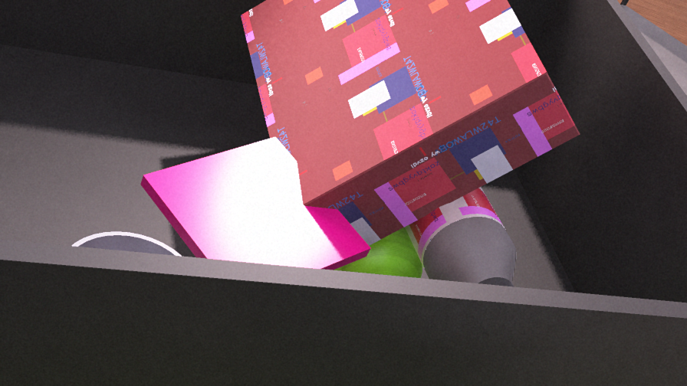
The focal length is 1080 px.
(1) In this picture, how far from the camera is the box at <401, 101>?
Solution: around 626 millimeters
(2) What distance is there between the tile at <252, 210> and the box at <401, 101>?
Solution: around 109 millimeters
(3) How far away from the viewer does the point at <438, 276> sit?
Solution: around 623 millimeters
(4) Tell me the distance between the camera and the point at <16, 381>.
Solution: around 462 millimeters
